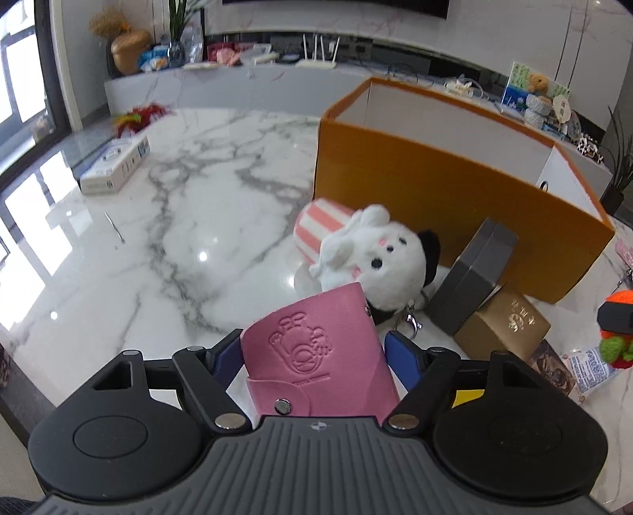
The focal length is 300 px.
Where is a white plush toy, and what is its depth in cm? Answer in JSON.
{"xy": [372, 254], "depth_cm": 19.8}
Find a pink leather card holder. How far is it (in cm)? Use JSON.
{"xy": [317, 353], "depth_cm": 13.4}
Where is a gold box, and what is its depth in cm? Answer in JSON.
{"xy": [505, 327], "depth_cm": 18.4}
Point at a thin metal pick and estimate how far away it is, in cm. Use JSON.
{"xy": [114, 226], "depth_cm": 29.1}
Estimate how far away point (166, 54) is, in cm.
133.1
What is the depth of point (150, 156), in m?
0.402
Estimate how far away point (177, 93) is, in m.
1.470
